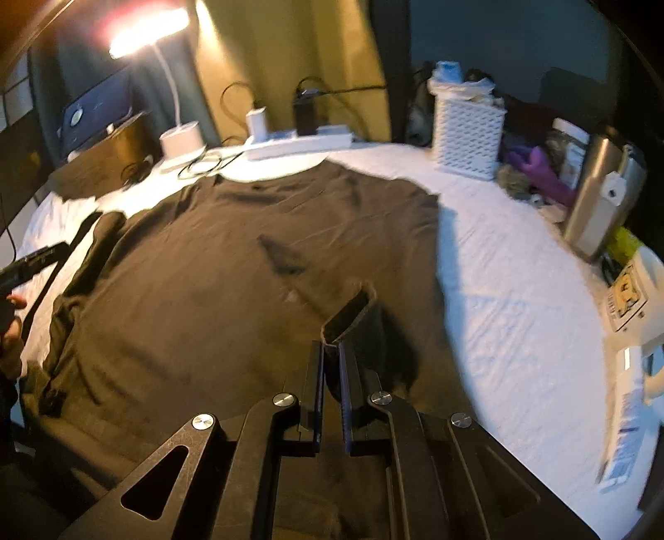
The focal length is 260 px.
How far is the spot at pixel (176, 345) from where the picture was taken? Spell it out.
seventeen centimetres
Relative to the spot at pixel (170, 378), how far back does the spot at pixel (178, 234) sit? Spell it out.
eleven centimetres
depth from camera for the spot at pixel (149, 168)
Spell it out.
forty-three centimetres
